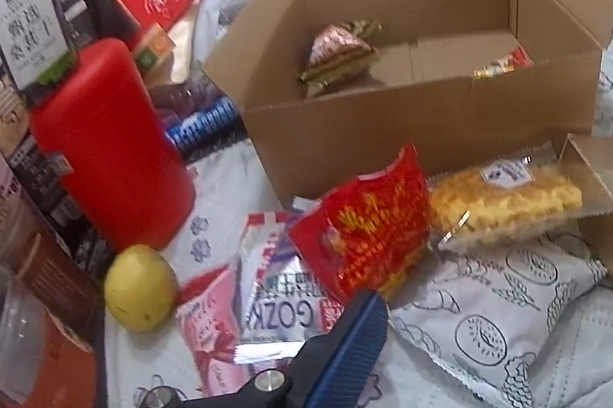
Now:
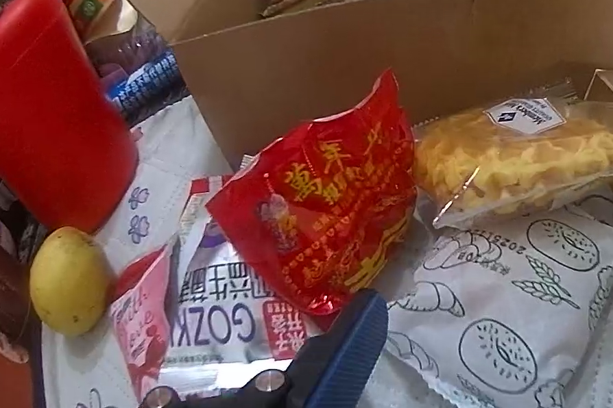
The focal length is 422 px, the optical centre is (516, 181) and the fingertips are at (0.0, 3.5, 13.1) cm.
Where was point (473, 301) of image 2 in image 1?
[465, 303]
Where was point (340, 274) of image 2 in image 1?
[374, 283]
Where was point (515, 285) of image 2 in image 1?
[494, 292]
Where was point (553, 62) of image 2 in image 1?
[537, 128]
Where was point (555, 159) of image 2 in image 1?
[522, 206]
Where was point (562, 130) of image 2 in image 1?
[532, 185]
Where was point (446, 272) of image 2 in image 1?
[448, 283]
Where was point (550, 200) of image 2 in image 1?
[518, 234]
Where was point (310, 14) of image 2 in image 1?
[351, 97]
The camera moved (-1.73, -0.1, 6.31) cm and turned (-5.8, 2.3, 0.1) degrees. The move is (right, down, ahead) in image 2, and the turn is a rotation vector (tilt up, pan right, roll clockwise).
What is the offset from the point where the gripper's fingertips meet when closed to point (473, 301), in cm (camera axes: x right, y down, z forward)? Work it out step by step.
Same point in image 1: (465, 303)
Lens distortion: small
With the camera's turn undone = (465, 303) rotated by (5.8, -2.3, -0.1) degrees = (449, 259)
Parallax in y = 259 - 301 = -42 px
Pixels from centre = 259 - 181 = 78 px
Depth = (focal length * move down - pixels from centre * move ahead) / parallax = (422 * (-0.1) - 78 * 6.31) / (-42) = (-42.2 - 492.18) / (-42) = -534.38 / (-42) = 12.7 cm
Right of the camera = (x - centre x) * depth / focal length = (473 - 516) * 12.7 / 422 = -1.3 cm
Down from the camera = (y - centre y) * depth / focal length = (301 - 181) * 12.7 / 422 = 3.6 cm
From the fingertips = (right, down, depth) - fingertips = (-1.3, 3.6, 12.7) - (0.0, 3.5, 13.1) = (-1.3, 0.1, -0.4) cm
Between the fingers? yes
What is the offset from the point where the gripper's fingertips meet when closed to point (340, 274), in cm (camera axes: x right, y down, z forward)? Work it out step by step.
Same point in image 1: (374, 283)
Lens distortion: too large to triangulate
Depth ~ 13.5 cm
Right of the camera ~ -6.1 cm
Down from the camera ~ 3.2 cm
From the fingertips = (right, down, depth) - fingertips = (-6.1, 3.2, 13.5) - (0.0, 3.5, 13.1) = (-6.1, -0.3, 0.4) cm
Between the fingers? no
